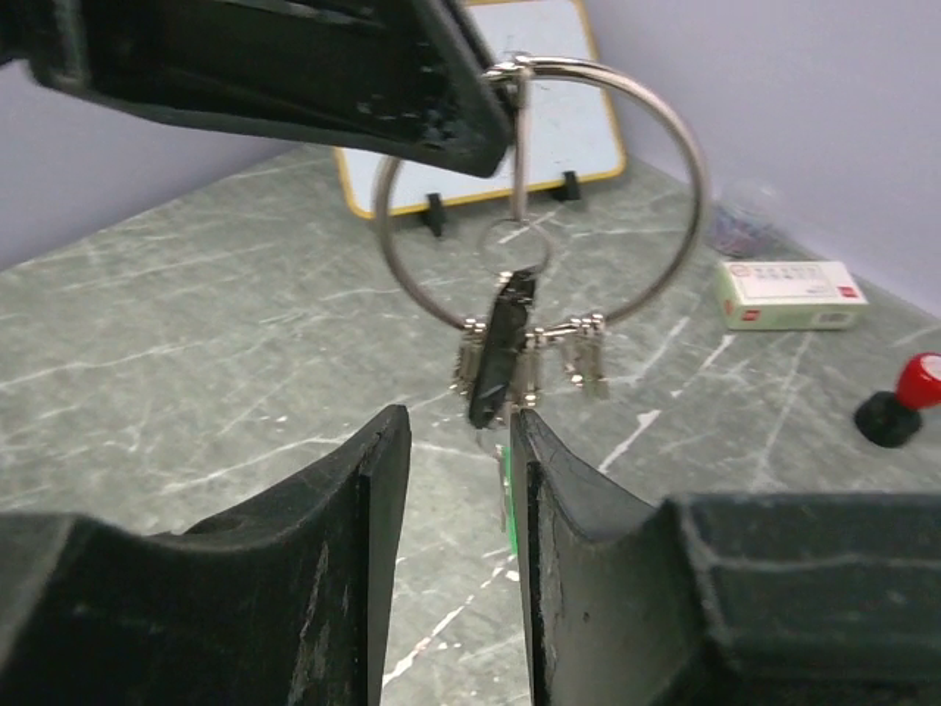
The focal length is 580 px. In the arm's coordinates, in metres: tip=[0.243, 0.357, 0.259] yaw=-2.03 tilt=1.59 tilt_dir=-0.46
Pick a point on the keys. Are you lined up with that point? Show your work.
Keys: pixel (507, 361)
Spot straight below the gripper: (467, 654)
Error right in the picture ≈ 0.010 m
Error up in the picture ≈ 0.020 m
Picture right, in the arm's axes = (cos(yaw), sin(yaw)) = (cos(-2.03), sin(-2.03)) = (-0.443, -0.896)
Picture up, in the arm's axes = (-sin(yaw), cos(yaw)) = (0.896, -0.443)
Move = error right × picture right + error up × picture up = 0.010 × (-0.443, -0.896) + 0.020 × (0.896, -0.443) = (0.013, -0.018) m
Target = tip + move = (0.243, 0.357) + (0.013, -0.018) = (0.256, 0.339) m
Distance to move = √(0.013² + (-0.018)²) = 0.022 m
Lined up (within 0.02 m)? 0.022 ≥ 0.02, so no
